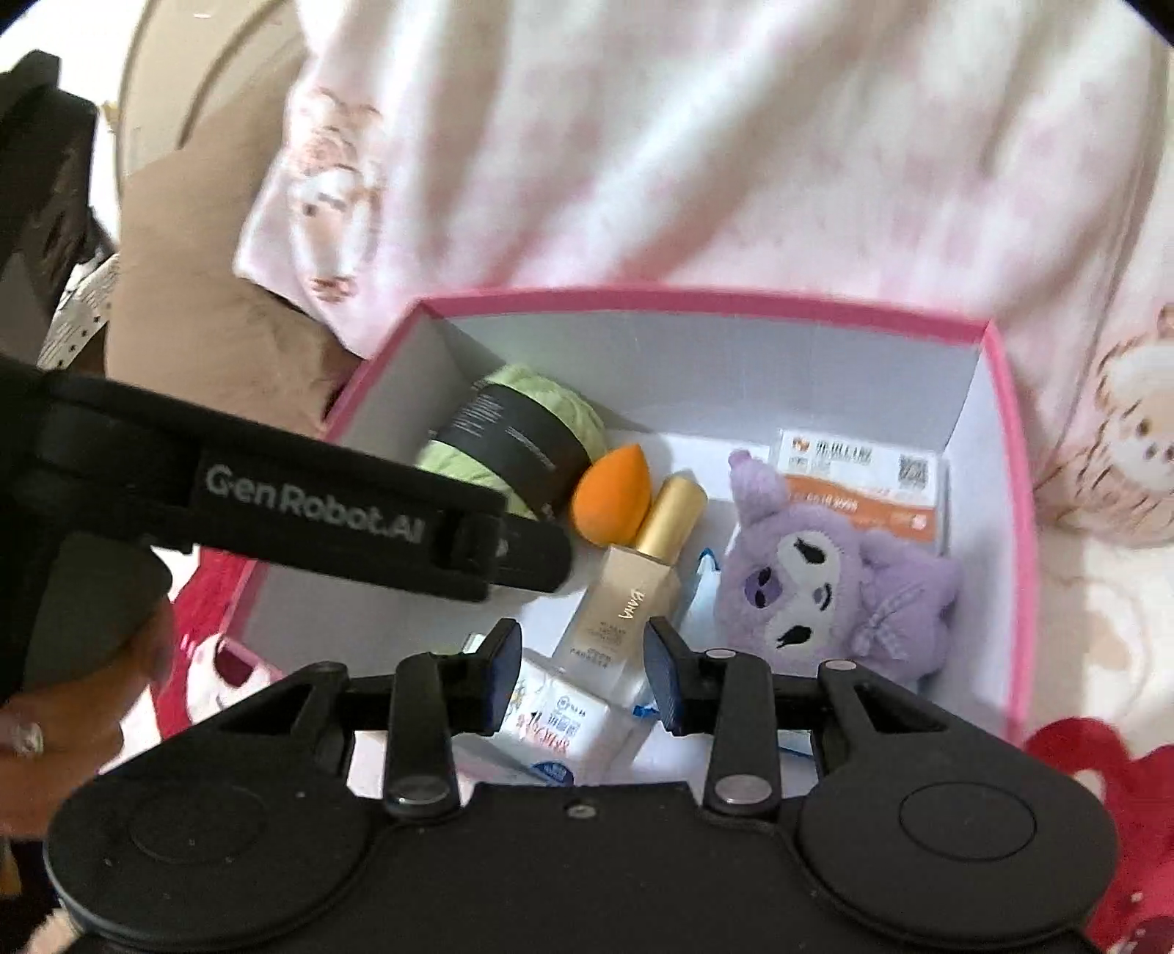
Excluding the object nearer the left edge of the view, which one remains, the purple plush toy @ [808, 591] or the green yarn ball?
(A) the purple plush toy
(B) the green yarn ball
(A)
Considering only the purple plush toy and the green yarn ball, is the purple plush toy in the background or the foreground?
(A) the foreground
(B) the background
(A)
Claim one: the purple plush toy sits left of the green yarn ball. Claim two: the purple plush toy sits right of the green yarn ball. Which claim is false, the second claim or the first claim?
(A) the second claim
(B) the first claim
(B)
